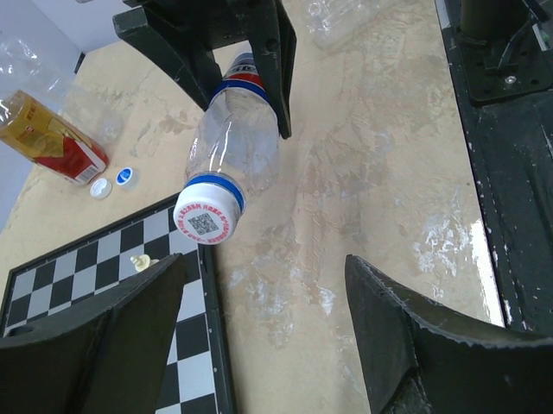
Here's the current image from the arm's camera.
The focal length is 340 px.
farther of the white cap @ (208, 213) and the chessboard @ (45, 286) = chessboard
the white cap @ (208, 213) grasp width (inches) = 1.1
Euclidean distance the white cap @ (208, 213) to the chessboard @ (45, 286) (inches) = 15.8
